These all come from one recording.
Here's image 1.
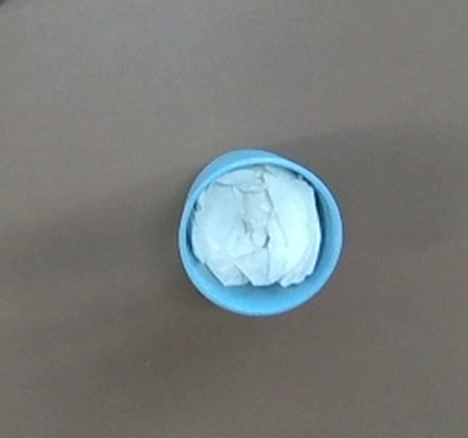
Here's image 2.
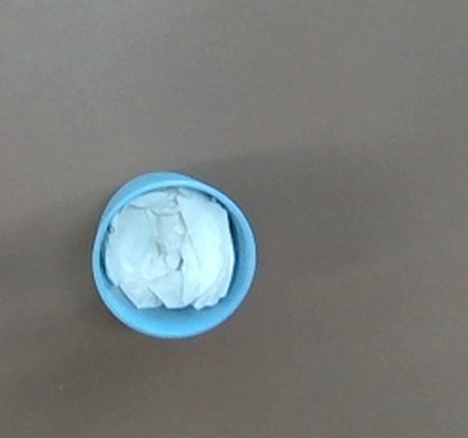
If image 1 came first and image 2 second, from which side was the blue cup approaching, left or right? right
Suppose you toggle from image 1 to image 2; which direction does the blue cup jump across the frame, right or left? left
